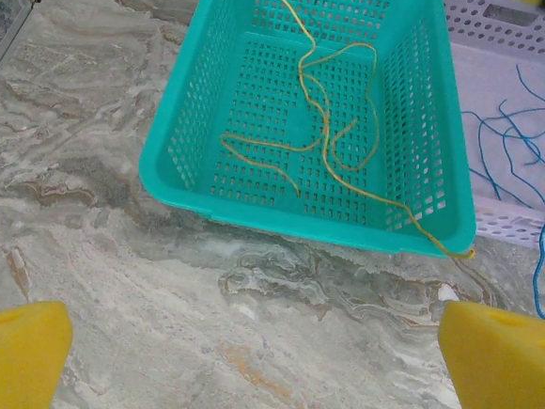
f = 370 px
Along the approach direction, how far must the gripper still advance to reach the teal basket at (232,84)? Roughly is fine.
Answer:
For the fingertips to be even with the teal basket at (232,84), the arm must advance 398 mm.
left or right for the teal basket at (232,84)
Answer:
Relative to the end effector, the teal basket at (232,84) falls on the left.
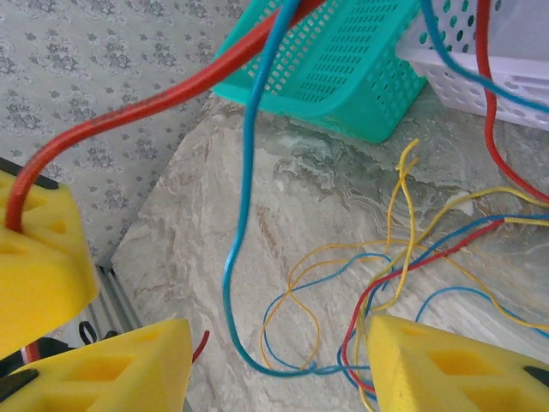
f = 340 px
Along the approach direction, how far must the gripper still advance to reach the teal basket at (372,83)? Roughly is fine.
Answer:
For the fingertips to be even with the teal basket at (372,83), the arm must advance 200 mm.
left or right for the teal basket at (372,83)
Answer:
Relative to the end effector, the teal basket at (372,83) falls on the right.
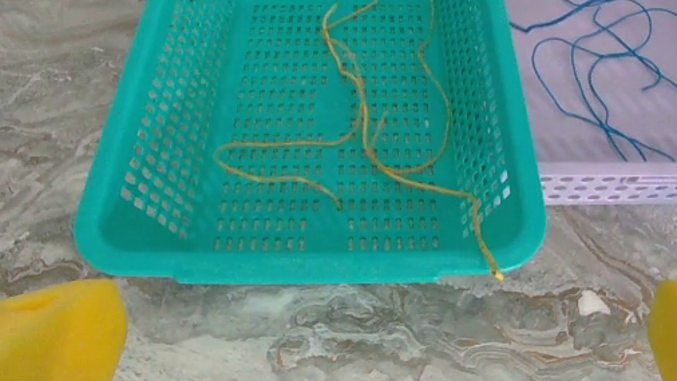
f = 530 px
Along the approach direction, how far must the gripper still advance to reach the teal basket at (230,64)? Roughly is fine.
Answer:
For the fingertips to be even with the teal basket at (230,64), the arm must advance 379 mm.
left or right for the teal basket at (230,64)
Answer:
Relative to the end effector, the teal basket at (230,64) falls on the left.
